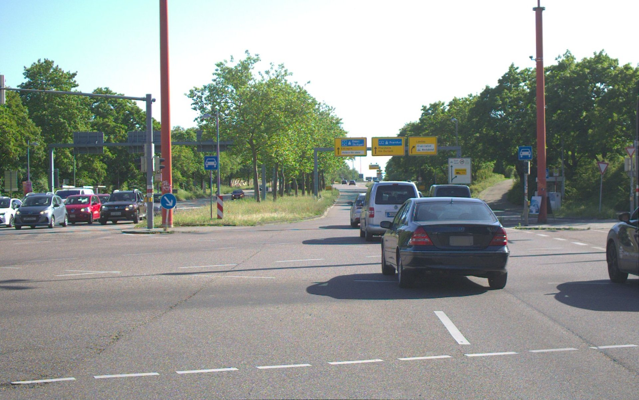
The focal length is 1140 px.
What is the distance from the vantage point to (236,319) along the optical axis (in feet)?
44.5

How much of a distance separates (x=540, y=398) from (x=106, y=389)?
342 centimetres

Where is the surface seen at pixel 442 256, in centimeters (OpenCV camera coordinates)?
(182, 87, 1661)

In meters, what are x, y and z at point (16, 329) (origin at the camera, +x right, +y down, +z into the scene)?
(-3.35, 1.47, 12.68)

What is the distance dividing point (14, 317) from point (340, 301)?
4535 millimetres

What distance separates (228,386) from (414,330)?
391 centimetres

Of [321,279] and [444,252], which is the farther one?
[321,279]

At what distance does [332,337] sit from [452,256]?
15.5 ft

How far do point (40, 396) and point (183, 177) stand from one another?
38.8 m

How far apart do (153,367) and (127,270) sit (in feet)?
37.7

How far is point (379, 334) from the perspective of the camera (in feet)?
40.7

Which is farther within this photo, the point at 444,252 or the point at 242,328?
the point at 444,252

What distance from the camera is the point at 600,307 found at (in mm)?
15152

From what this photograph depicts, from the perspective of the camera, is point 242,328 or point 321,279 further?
point 321,279

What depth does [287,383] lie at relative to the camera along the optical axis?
369 inches

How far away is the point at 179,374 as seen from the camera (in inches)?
387

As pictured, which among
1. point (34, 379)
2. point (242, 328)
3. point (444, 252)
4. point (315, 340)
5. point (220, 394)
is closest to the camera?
point (220, 394)

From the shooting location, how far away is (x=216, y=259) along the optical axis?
81.9 feet

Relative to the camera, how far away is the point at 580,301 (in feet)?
52.6

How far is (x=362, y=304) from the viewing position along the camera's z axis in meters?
15.4

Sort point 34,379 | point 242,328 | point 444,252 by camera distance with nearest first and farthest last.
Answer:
point 34,379 < point 242,328 < point 444,252

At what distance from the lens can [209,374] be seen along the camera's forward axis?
385 inches

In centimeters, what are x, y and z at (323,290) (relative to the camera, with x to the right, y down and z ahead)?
(9, 143, 1747)
